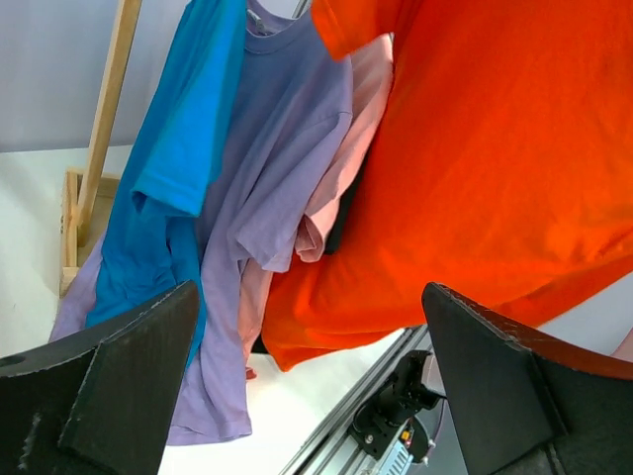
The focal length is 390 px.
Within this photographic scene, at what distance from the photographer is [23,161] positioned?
675 mm

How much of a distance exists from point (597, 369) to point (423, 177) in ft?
1.053

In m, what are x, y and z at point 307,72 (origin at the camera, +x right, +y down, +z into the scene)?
(-0.013, -0.199, 0.453)

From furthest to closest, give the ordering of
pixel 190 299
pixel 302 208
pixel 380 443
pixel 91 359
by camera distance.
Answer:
1. pixel 380 443
2. pixel 302 208
3. pixel 190 299
4. pixel 91 359

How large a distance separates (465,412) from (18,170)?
80.2 cm

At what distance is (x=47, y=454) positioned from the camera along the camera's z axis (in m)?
0.068

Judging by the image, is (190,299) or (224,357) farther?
(224,357)

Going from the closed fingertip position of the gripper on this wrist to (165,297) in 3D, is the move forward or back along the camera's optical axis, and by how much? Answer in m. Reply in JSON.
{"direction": "back", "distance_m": 0.030}

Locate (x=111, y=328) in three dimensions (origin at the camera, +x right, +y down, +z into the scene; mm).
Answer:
(-51, 21, 94)

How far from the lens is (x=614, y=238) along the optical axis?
32.8cm

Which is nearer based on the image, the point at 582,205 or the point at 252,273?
the point at 582,205

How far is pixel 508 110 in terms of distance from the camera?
1.032ft

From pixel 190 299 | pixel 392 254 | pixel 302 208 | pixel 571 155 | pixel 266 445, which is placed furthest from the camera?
pixel 266 445

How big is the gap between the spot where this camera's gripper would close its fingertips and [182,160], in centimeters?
25.9

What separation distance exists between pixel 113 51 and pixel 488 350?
51.6 centimetres

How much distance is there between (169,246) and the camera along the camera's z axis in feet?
1.809

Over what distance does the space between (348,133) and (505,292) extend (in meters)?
0.236

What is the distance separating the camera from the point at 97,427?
0.261 ft

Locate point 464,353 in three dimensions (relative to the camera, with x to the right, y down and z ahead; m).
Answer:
(0.042, 0.032, 0.110)

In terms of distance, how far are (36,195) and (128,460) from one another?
0.710m

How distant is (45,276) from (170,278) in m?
0.182

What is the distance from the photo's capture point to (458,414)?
0.376 feet

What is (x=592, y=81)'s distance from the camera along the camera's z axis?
286 mm

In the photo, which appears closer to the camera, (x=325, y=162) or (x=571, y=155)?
(x=571, y=155)

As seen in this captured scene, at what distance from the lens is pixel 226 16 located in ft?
1.260

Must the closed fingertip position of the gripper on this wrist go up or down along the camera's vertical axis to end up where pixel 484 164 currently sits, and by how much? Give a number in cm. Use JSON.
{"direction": "up", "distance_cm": 8.6}

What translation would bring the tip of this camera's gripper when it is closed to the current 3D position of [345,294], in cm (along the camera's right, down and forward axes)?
(3.6, 4.7, 33.1)
